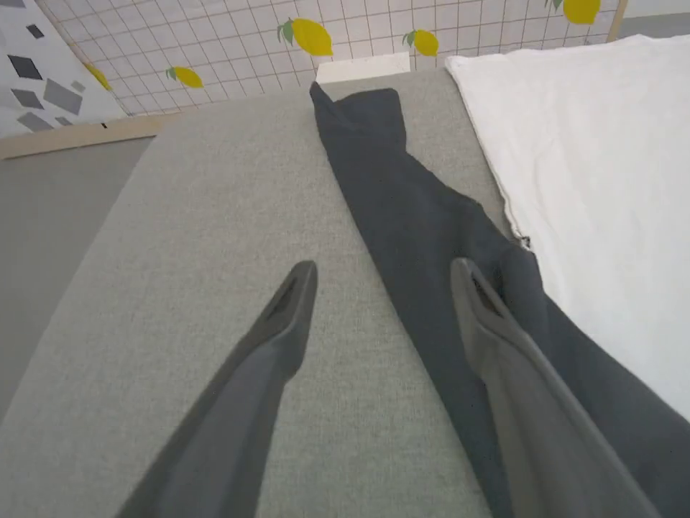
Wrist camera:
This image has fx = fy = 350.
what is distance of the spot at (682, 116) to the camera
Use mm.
~239 mm
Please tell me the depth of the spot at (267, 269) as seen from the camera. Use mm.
~247 mm
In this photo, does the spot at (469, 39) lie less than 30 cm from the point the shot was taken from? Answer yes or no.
no
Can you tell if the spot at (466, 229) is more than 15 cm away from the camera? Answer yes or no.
yes
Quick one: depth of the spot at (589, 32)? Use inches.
~28.4 in
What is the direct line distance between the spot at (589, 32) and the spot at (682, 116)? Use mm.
~696 mm
